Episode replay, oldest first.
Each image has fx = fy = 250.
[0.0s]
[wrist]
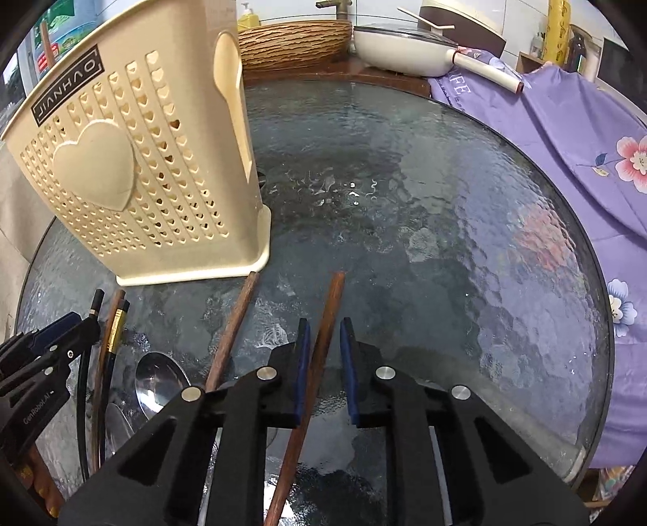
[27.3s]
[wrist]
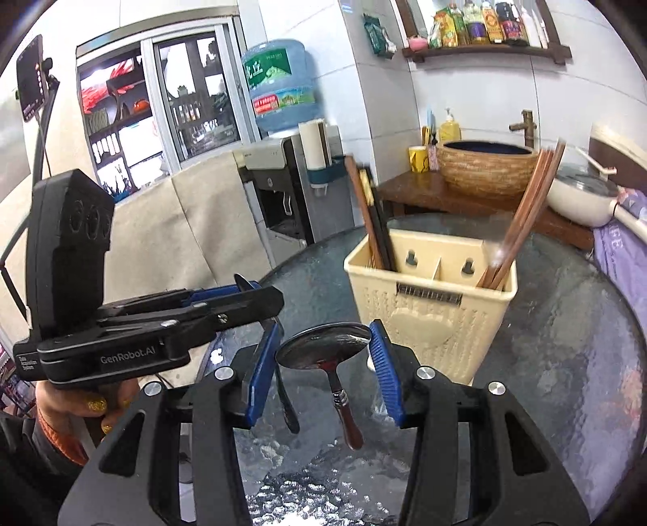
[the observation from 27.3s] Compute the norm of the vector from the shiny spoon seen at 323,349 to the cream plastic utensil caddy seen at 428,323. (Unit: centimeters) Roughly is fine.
11 centimeters

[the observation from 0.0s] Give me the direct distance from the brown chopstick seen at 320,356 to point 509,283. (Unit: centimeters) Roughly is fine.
15 centimeters

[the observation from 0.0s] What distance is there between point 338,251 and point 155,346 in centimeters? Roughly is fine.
14 centimeters

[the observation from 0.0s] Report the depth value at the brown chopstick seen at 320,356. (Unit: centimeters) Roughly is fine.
12 centimeters

